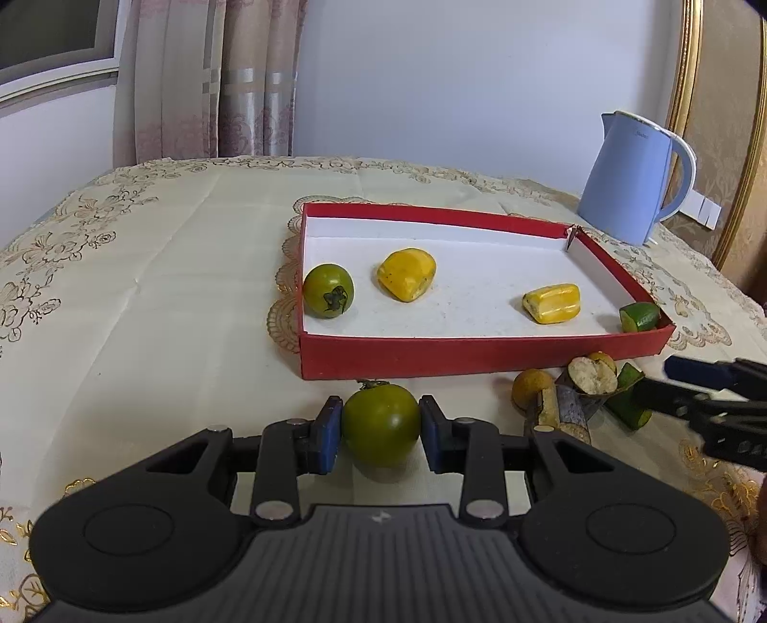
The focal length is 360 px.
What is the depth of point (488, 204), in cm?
49.9
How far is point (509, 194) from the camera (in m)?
0.588
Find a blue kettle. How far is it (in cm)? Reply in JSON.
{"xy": [628, 196], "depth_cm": 49.3}
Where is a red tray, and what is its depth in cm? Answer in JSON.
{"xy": [479, 352], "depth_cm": 20.2}
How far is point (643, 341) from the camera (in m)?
0.235
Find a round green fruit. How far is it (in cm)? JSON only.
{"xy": [380, 423], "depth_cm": 13.1}
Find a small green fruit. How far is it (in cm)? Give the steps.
Pixel: (329, 290)
Edges: (328, 263), (328, 318)
Size in the image = 318 − 263 = 55 px
True size ≈ 3.5 cm
Depth = focal length × true size / size in the image = 360 × 3.5 / 55 = 22.9 cm
